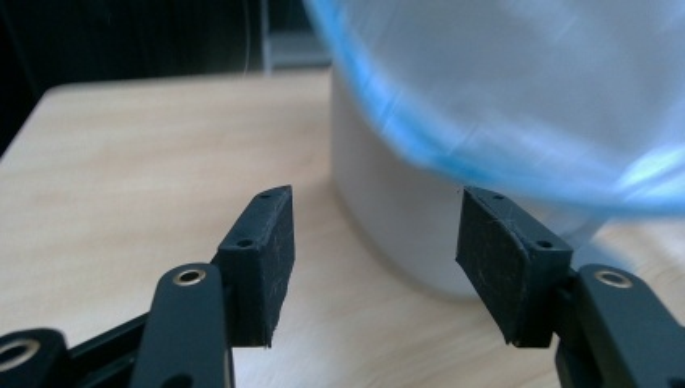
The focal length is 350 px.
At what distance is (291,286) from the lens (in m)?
0.21

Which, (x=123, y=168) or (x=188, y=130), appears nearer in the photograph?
(x=123, y=168)

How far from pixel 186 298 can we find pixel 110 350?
0.02m

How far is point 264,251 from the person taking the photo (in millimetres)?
71

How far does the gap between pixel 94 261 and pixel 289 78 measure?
365mm

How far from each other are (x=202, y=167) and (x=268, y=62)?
1627mm

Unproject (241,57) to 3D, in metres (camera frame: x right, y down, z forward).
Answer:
(-0.549, -0.744, 1.893)

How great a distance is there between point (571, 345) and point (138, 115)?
1.383 ft

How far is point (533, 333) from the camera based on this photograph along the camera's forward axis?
0.07 metres

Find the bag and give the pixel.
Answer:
(524, 89)

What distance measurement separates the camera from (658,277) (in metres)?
0.24

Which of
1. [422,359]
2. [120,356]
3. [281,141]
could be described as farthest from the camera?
[281,141]

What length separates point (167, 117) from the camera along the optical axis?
37.8 cm

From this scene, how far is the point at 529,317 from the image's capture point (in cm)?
7.2

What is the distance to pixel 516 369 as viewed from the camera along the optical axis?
7.03 inches

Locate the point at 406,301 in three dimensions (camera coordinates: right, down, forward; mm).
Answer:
(38, 63, 208)

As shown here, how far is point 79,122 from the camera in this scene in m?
0.35
